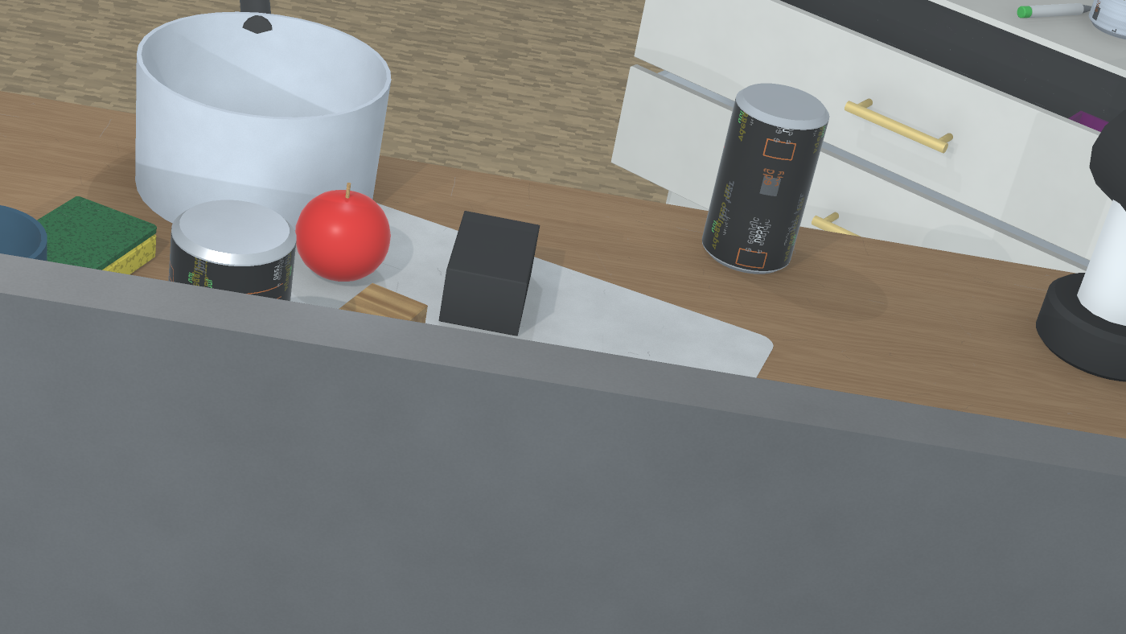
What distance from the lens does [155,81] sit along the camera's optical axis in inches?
43.82

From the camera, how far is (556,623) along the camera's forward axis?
1.726 feet

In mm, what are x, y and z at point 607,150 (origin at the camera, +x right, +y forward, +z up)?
(77, 2977, 288)

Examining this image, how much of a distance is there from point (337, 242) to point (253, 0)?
0.253 metres

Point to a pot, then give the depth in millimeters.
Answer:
[261, 83], 1260 millimeters

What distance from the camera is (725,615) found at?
0.521 meters

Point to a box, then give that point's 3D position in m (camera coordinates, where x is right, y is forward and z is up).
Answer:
(489, 273), at (-0.046, 1.086, 0.027)

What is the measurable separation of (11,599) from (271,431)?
0.108 m

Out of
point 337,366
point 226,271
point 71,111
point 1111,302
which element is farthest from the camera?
point 71,111

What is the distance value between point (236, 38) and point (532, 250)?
29.1cm

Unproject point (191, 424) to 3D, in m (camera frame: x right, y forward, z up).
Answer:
(-0.106, 0.493, -0.031)

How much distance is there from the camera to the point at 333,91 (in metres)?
1.251

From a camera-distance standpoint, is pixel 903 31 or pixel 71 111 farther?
pixel 903 31

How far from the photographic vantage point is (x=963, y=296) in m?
1.253

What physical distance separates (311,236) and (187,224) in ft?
0.602

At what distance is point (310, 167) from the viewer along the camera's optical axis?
1126 millimetres

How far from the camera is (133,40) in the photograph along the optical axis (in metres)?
3.031

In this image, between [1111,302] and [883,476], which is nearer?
[883,476]

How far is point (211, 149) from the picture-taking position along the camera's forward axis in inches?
43.68
